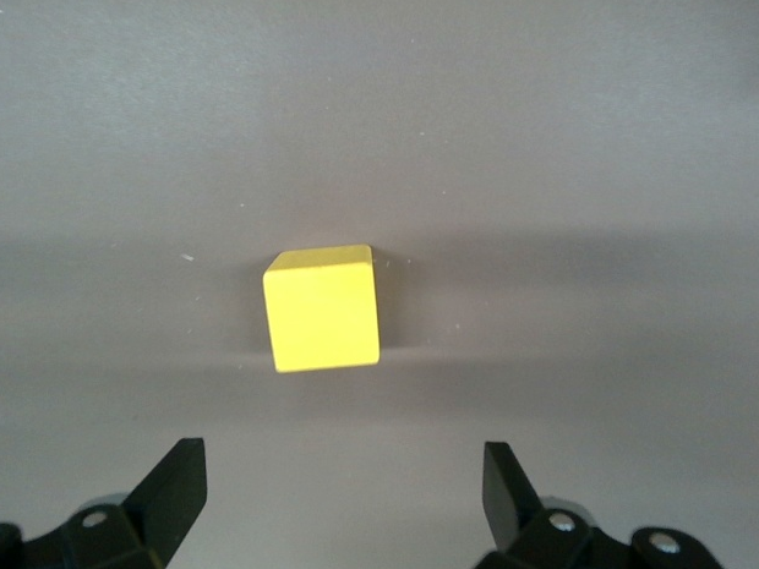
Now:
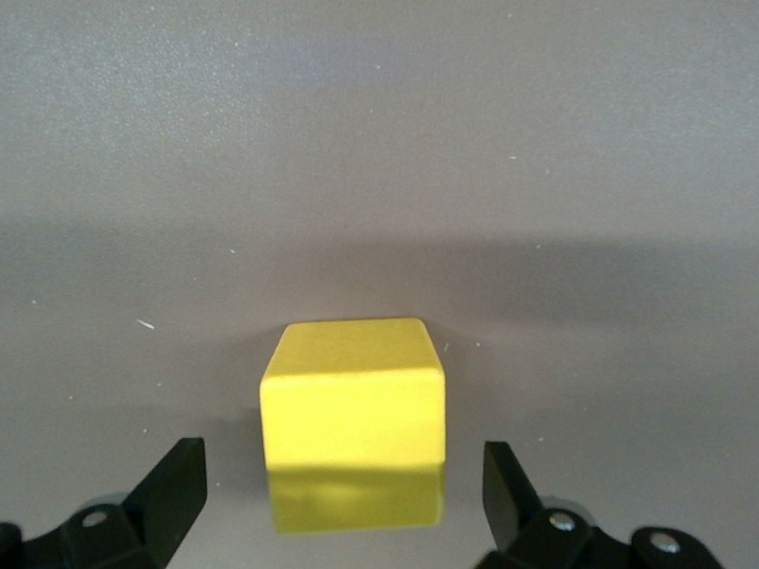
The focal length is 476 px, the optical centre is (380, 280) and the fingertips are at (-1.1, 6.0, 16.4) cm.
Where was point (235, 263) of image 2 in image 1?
[244, 213]
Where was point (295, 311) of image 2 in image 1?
[285, 243]
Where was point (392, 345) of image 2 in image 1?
[345, 255]
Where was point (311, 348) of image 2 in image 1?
[294, 259]
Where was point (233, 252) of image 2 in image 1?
[242, 206]
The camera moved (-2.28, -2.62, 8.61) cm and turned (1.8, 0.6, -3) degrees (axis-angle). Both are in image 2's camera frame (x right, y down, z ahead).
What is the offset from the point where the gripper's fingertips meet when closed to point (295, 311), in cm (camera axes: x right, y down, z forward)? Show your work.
Match in image 1: (285, 243)
Lens distortion: small
Without the rotation = (285, 243) rotated by (-1.8, -0.6, 3) degrees = (282, 253)
Shift in y = 253 − 311 = -58 px
Pixels from centre = 253 − 280 = -27 px
Depth = (focal length × move down − pixels from centre × move ahead) ÷ shift = (476 × (-2.62) − (-27) × 8.61) ÷ (-58) = (-1247.12 − (-232.47)) ÷ (-58) = -1014.65 ÷ (-58) = 17.5 cm
Right of the camera = (x − centre x) × depth ÷ focal length = (295 − 380) × 17.5 ÷ 476 = -3.1 cm
Down from the camera = (y − centre y) × depth ÷ focal length = (311 − 280) × 17.5 ÷ 476 = 1.1 cm
Offset = (right, down, depth) − fingertips = (-3.1, 1.1, 17.5) − (-1.1, 6.0, 16.4) = (-2.0, -4.9, 1.1) cm
Between the fingers? no
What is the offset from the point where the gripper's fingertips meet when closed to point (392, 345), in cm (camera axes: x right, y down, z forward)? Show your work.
Match in image 1: (345, 255)
Lens distortion: small
Without the rotation = (345, 255) rotated by (-1.8, -0.6, 3) degrees = (341, 268)
Shift in y = 268 − 345 = -77 px
Pixels from centre = 268 − 280 = -12 px
Depth = (focal length × move down − pixels from centre × move ahead) ÷ shift = (476 × (-2.62) − (-12) × 8.61) ÷ (-77) = (-1247.12 − (-103.32)) ÷ (-77) = -1143.8 ÷ (-77) = 14.9 cm
Right of the camera = (x − centre x) × depth ÷ focal length = (392 − 380) × 14.9 ÷ 476 = 0.4 cm
Down from the camera = (y − centre y) × depth ÷ focal length = (345 − 280) × 14.9 ÷ 476 = 2.0 cm
Offset = (right, down, depth) − fingertips = (0.4, 2.0, 14.9) − (-1.1, 6.0, 16.4) = (1.5, -4.0, -1.5) cm
Between the fingers? no
